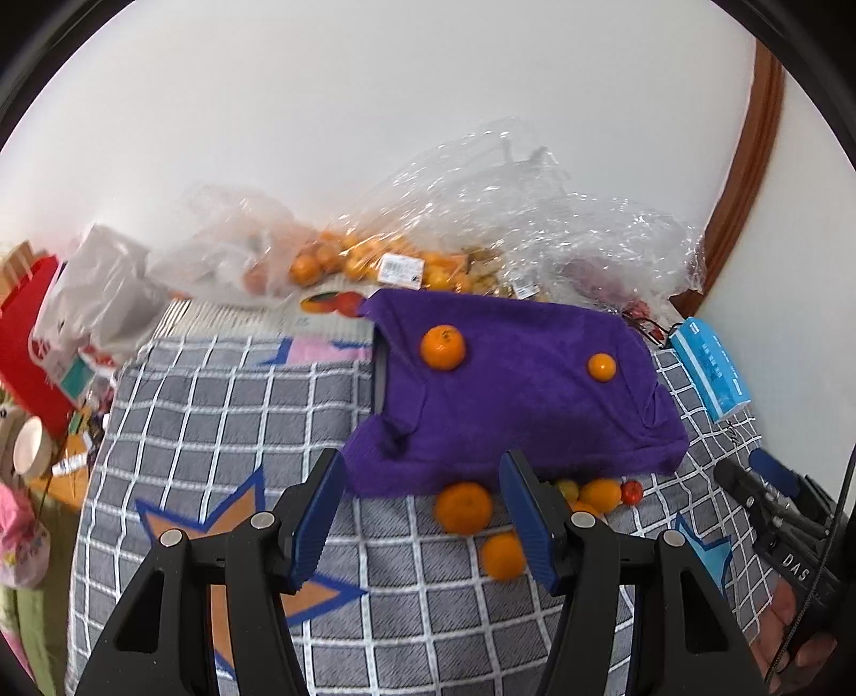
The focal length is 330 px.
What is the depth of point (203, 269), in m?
0.273
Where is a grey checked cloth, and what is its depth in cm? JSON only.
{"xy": [200, 414], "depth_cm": 25.3}
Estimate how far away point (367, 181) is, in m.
0.389
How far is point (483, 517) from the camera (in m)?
0.215
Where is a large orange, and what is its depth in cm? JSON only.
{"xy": [444, 346], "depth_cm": 30.0}
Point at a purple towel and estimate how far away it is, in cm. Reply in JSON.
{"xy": [524, 390], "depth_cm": 32.2}
